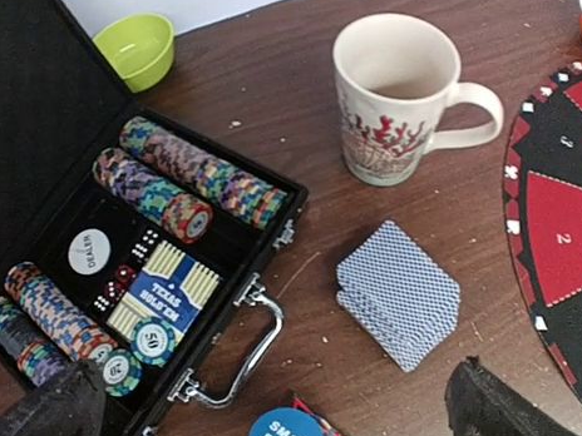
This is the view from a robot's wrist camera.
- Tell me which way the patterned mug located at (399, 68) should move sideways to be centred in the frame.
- left
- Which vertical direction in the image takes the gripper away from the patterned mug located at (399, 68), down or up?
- down
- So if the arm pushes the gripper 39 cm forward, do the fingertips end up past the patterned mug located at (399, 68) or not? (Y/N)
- Y
